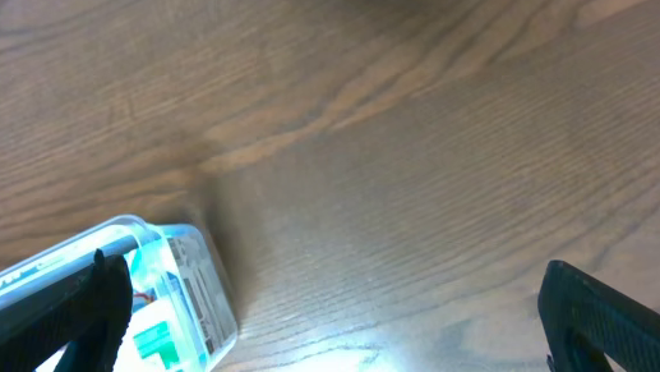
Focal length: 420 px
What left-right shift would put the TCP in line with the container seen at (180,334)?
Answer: left by 110 mm
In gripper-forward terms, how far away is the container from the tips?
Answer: 136 mm
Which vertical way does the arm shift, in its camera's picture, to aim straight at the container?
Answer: down
